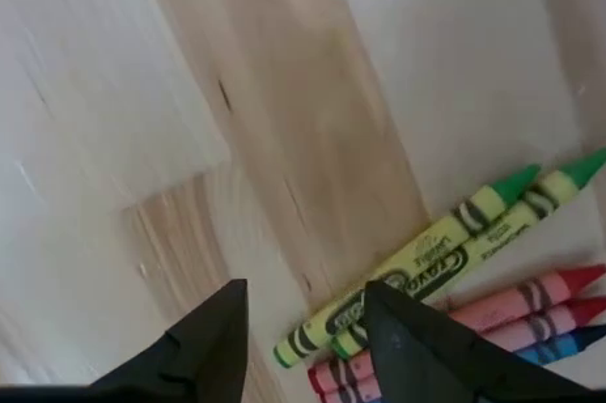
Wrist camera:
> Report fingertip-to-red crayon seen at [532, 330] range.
about 2.7 in
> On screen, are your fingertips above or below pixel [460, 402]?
above
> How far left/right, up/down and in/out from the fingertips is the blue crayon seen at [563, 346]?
3.0 in right, 0.8 in down, 0.3 in forward
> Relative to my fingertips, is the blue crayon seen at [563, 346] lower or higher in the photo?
lower
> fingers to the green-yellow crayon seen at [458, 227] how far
about 1.8 in
